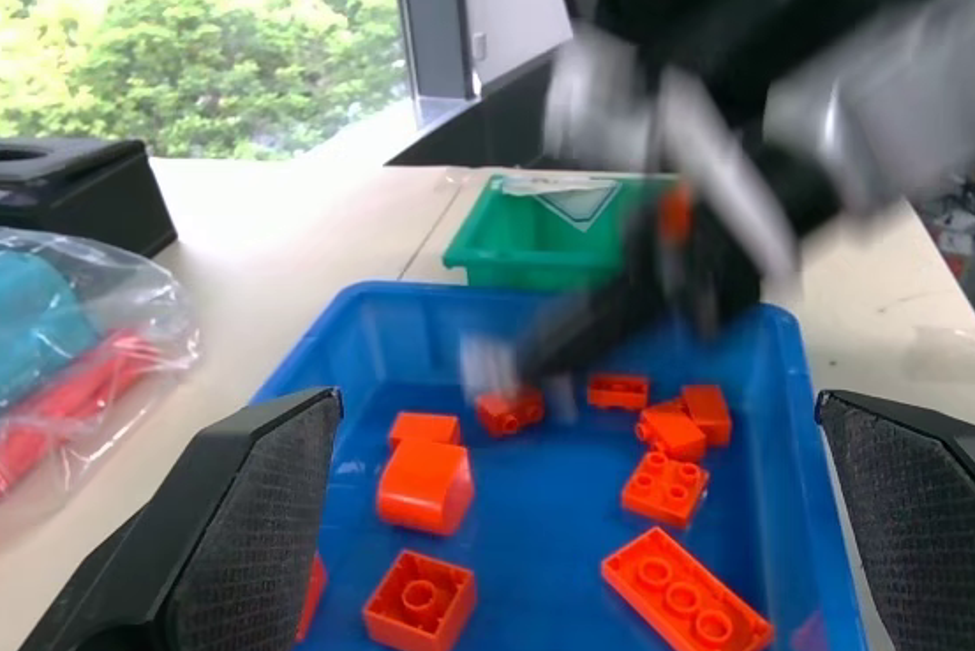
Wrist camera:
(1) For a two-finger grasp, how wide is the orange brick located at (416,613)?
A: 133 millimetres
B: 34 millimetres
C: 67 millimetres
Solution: B
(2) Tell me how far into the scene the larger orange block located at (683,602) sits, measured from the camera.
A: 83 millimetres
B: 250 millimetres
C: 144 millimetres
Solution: B
